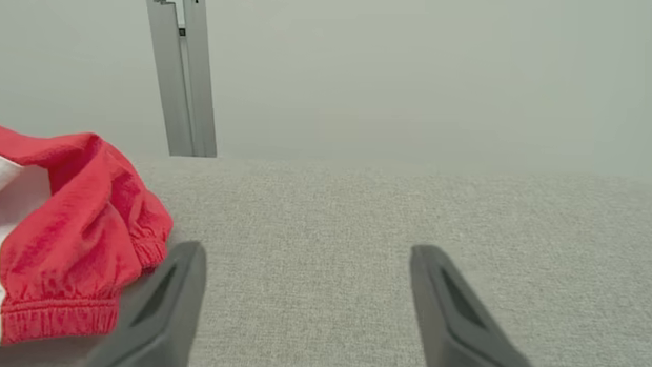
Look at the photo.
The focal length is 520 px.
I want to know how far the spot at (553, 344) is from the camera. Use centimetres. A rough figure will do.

Approx. 28 cm

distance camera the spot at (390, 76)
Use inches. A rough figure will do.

Approx. 30 in

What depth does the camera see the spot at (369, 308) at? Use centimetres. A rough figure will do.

Approx. 29 cm

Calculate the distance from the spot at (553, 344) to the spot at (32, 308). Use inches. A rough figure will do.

Approx. 10 in

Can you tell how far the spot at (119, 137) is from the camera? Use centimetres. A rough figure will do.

Approx. 80 cm

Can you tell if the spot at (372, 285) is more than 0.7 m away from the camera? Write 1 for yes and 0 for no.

0

